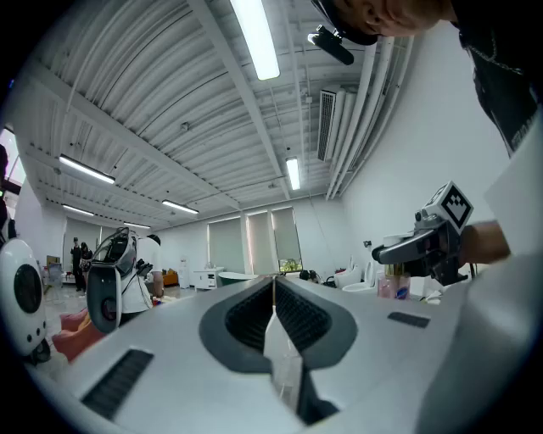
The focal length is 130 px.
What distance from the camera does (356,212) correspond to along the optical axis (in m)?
2.800

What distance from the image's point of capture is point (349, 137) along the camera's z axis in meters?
1.450

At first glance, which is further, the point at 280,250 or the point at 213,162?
the point at 280,250

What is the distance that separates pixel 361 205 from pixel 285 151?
2019 mm

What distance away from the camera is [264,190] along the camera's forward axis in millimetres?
3568

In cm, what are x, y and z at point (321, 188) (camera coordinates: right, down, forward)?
(143.0, -87.7, 365.8)

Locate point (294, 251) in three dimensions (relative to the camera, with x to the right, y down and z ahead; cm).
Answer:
(66.1, 104.8, 386.2)

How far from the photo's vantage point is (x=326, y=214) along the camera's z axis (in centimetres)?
377.0

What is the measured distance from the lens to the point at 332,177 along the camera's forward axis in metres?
2.712

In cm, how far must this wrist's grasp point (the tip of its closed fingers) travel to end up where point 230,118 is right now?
190.6

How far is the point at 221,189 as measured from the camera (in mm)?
3171

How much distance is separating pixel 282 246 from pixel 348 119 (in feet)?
11.623

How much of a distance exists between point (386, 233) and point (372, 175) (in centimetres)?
104.0

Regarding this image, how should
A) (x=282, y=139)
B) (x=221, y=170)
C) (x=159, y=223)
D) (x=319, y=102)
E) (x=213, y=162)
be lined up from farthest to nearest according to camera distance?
(x=159, y=223) > (x=221, y=170) > (x=213, y=162) > (x=282, y=139) > (x=319, y=102)

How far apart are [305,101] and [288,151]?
94.1 cm

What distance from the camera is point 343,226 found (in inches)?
139.44

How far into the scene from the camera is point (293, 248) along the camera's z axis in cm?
389.3

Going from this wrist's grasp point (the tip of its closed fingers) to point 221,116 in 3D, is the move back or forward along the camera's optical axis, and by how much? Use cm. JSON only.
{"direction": "forward", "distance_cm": 118.6}

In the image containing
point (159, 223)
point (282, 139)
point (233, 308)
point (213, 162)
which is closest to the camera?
point (233, 308)

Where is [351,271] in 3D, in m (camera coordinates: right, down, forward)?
(1.781, 1.235, 2.526)

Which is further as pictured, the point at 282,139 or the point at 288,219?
the point at 288,219

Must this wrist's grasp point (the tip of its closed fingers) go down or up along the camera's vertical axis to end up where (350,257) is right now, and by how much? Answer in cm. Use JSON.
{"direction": "down", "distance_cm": 92.1}

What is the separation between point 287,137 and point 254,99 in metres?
0.882

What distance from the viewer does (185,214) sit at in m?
4.003

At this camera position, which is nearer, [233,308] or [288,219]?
[233,308]

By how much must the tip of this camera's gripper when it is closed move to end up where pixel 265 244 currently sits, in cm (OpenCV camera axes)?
(-25.1, 82.1, 397.0)

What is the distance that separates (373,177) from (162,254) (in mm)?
8033
